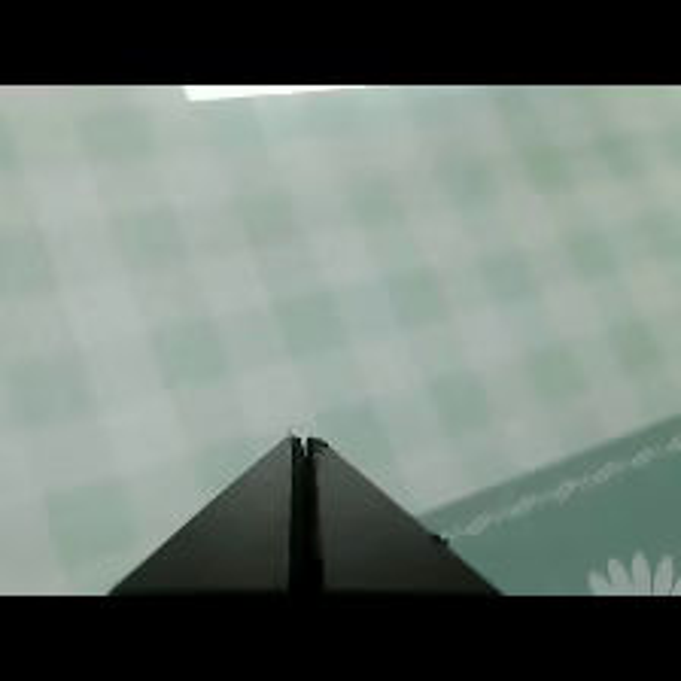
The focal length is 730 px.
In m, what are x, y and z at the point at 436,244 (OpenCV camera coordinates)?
(0.080, -0.073, 0.493)

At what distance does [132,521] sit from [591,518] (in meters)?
0.286

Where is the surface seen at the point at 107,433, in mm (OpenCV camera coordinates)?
(-110, 42, 382)

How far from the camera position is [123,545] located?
36.8cm

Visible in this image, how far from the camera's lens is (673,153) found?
1.902 ft

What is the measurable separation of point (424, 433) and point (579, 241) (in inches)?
7.79

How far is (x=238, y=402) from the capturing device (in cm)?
41.1

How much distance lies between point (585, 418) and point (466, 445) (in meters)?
0.095

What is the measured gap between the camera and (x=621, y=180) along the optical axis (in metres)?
0.556

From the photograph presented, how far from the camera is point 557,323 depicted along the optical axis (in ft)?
1.651

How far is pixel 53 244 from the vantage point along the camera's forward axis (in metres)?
0.408

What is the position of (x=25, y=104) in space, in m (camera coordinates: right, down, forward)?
(-0.174, -0.148, 0.435)

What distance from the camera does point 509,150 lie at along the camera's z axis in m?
0.530

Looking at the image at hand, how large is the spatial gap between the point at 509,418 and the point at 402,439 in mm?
79

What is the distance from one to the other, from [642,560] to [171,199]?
37.6cm

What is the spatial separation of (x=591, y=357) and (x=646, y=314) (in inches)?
2.48

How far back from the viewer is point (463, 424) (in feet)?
1.494

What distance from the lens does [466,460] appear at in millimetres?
448
